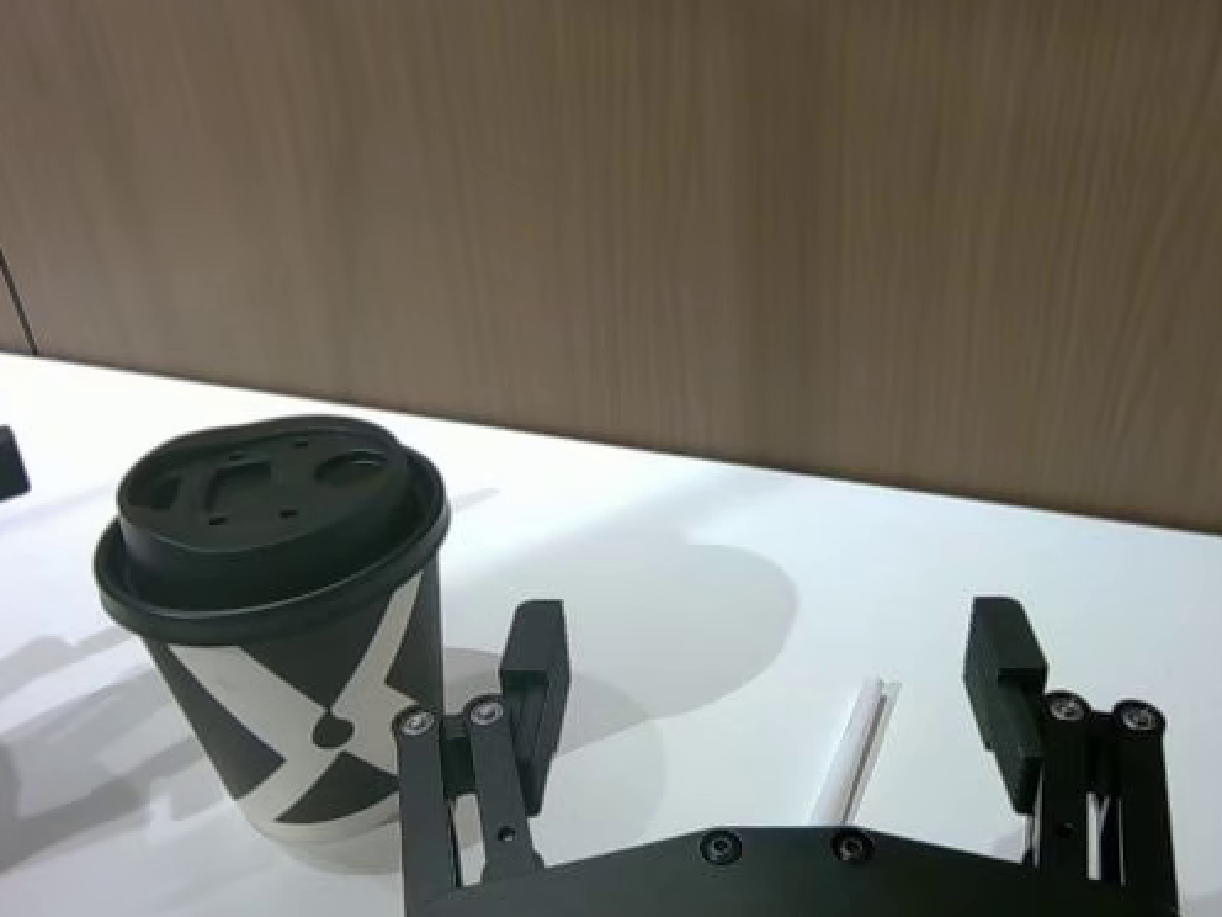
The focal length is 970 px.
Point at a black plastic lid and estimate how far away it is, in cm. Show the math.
Position in the image: (250, 531)
Opposite edges: (96, 558), (444, 500)
Apparent size = √((444 - 96)² + (558 - 500)²) = 353 px
True size ≈ 8.9 cm
Distance from the camera = focal length · true size / apparent size = 970 · 8.9 / 353 = 24.5 cm
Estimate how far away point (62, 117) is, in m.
0.512
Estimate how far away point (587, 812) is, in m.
0.292
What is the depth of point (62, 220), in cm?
54.9
